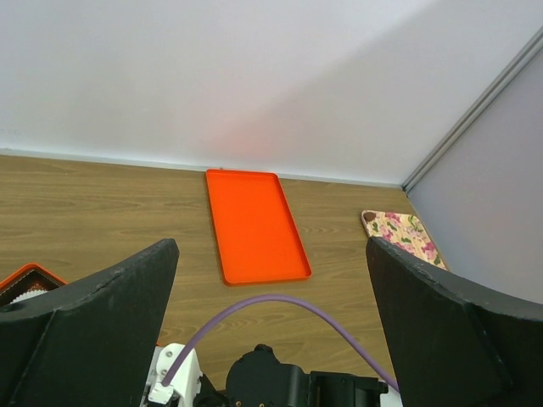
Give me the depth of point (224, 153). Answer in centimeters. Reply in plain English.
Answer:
The camera sees point (224, 153) at a depth of 84.0 cm.
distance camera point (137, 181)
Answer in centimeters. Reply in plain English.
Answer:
Along the camera's viewing axis, point (137, 181) is 75.2 cm out.
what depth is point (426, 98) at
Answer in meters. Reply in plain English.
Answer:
From the viewpoint of this photo, point (426, 98) is 0.863 m away.
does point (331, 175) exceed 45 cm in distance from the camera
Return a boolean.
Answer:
True
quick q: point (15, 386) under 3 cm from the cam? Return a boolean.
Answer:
False
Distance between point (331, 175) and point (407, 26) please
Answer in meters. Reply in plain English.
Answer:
The distance separating point (331, 175) and point (407, 26) is roughly 0.438 m.
